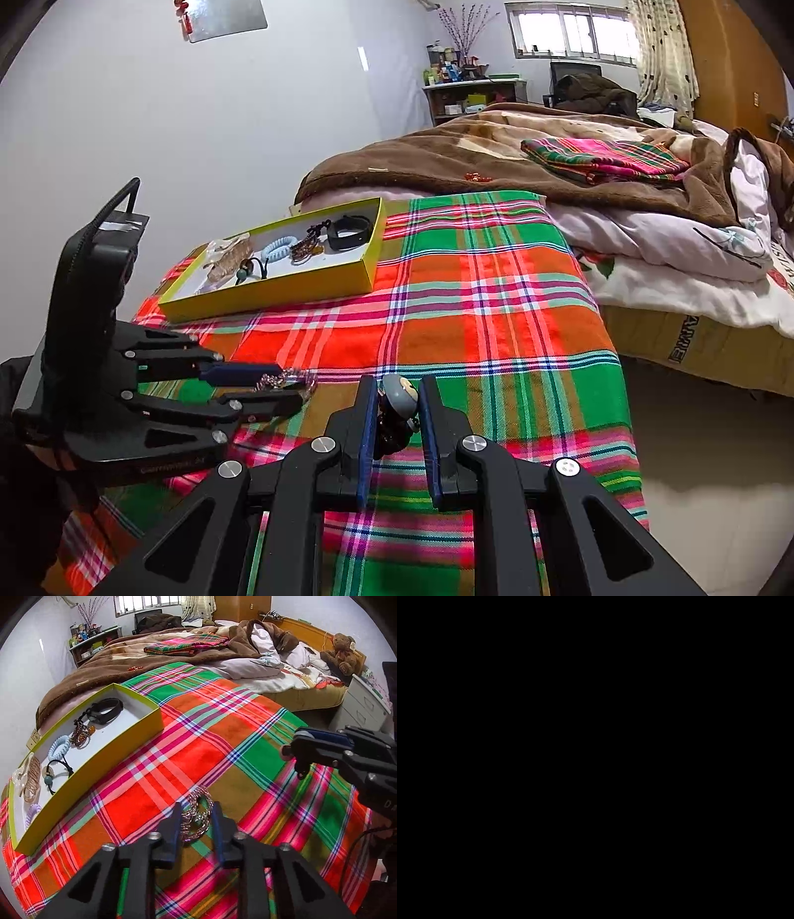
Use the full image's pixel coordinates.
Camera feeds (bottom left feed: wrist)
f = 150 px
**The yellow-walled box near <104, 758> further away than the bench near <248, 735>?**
No.

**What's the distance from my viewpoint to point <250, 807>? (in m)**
~0.127 metres.

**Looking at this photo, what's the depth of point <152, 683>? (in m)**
~0.256 metres.

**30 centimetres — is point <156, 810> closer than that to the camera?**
Yes.

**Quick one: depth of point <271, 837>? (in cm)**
~11.0 centimetres.

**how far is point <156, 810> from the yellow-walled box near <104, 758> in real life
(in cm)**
~7.5 centimetres.

